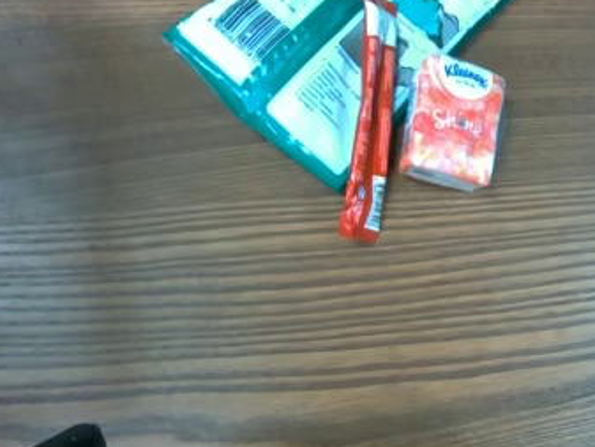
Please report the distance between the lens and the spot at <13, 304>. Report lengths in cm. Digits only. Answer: 34.2
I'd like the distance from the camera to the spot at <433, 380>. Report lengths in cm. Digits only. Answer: 33.7
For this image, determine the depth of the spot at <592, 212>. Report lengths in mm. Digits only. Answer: 359
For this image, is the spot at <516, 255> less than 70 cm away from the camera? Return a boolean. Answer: True
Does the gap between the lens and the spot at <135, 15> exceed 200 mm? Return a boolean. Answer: True
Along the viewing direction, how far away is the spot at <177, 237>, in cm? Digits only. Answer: 35.1
